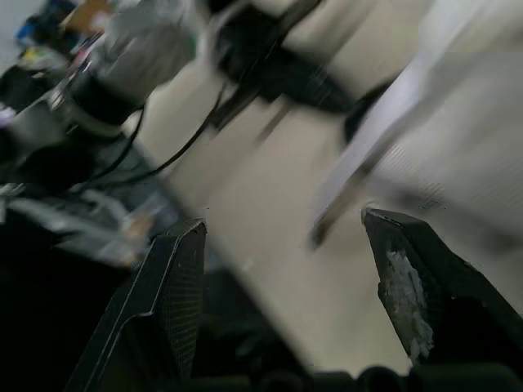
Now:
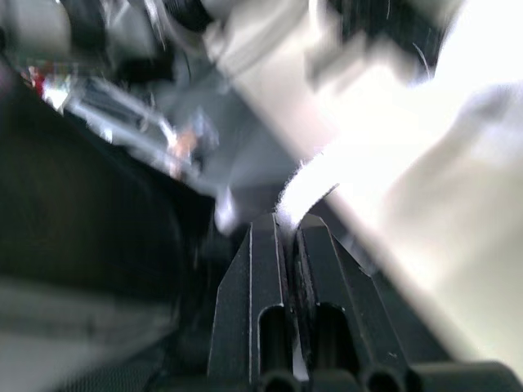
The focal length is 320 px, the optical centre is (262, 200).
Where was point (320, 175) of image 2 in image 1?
moved
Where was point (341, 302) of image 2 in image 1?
on the gripper
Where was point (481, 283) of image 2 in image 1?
out of view
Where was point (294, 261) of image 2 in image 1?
on the gripper
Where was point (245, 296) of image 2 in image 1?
on the gripper
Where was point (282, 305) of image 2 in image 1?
on the gripper
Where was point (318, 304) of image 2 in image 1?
on the gripper
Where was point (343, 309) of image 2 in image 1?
on the gripper
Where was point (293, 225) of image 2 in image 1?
moved
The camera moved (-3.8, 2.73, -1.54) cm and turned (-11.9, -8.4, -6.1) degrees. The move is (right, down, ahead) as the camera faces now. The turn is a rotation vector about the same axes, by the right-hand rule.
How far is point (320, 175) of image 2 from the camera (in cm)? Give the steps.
In image 1: it moved, so can't triangulate
Depth ≈ 8.4 cm
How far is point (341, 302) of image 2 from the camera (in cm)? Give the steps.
In image 1: it moves with the camera, so can't triangulate
Depth ≈ 6.1 cm
